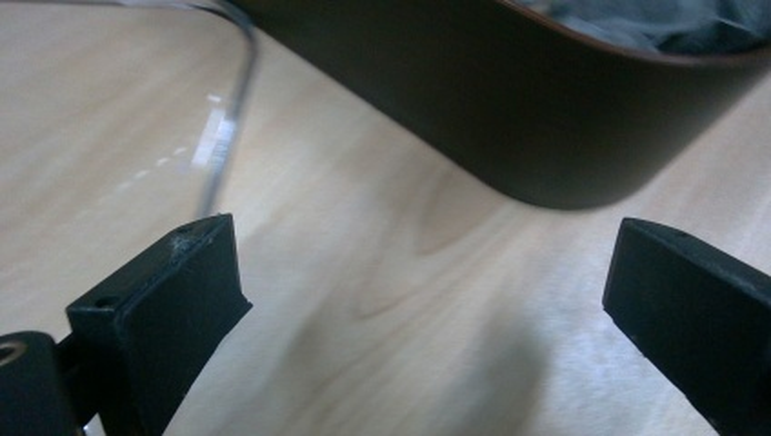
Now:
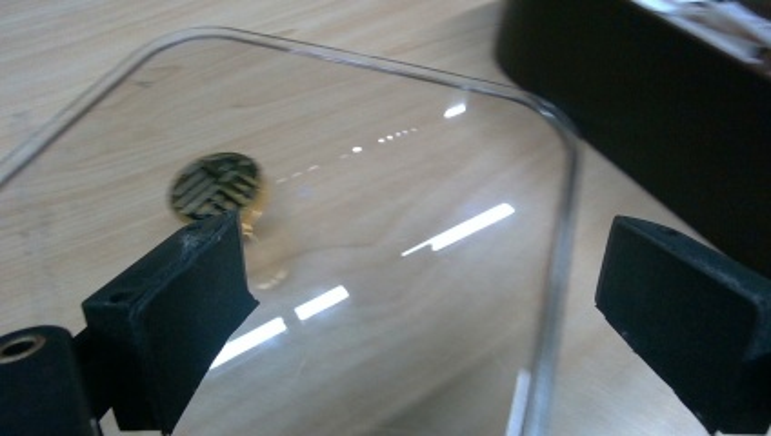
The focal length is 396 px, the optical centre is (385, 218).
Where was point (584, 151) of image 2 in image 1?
[266, 49]
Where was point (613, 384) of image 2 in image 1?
[263, 285]
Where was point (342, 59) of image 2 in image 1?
out of view
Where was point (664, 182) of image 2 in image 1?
[330, 61]
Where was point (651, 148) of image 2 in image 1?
[305, 24]
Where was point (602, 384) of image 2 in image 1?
[251, 289]
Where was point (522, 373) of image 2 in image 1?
hidden
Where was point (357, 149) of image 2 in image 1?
out of view
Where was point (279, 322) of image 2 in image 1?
out of view
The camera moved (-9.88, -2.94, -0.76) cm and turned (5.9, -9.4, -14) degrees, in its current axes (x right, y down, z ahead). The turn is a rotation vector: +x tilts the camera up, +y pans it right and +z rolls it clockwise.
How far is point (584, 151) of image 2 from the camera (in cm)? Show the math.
In image 1: (266, 49)
Lens distortion: small
Without the rotation = (266, 49) rotated by (-5.9, 9.4, 14) degrees = (373, 84)
Disparity in x = 373 − 584 = -211 px
Pixels from centre = 373 − 385 = -12 px
Depth = (focal length × move right − pixels from centre × move ahead) ÷ disparity = (396 × (-9.88) − (-12) × (-0.76)) ÷ (-211) = (-3912.48 − 9.12) ÷ (-211) = -3921.6 ÷ (-211) = 18.6 cm
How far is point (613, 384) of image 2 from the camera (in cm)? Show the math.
In image 1: (263, 285)
Lens distortion: small
Without the rotation = (263, 285) rotated by (-5.9, 9.4, 14) degrees = (312, 301)
Disparity in x = 312 − 613 = -301 px
Pixels from centre = 312 − 385 = -73 px
Depth = (focal length × move right − pixels from centre × move ahead) ÷ disparity = (396 × (-9.88) − (-73) × (-0.76)) ÷ (-301) = (-3912.48 − 55.48) ÷ (-301) = -3967.96 ÷ (-301) = 13.2 cm
